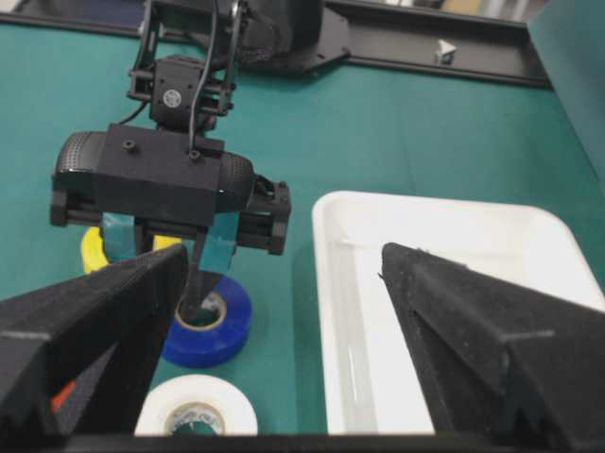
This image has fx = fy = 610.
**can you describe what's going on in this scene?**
a black robot gripper with teal pads on its fingers is reaching down over some coloured rings that look like tape rolls. an empty-looking white tray sits to the right on a dark teal table. the dark fingers of the gripper holding the camera fill the lower part of the view.

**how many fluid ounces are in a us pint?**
16 fluid ounces

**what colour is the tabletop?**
the tabletop is a dark teal green.

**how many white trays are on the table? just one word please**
one

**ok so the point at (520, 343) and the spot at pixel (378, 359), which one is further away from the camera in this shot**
the spot at pixel (378, 359)

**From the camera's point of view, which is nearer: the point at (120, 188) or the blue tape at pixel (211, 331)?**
the point at (120, 188)

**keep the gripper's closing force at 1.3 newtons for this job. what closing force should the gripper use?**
the gripper should use a closing force of 1.3 newtons.

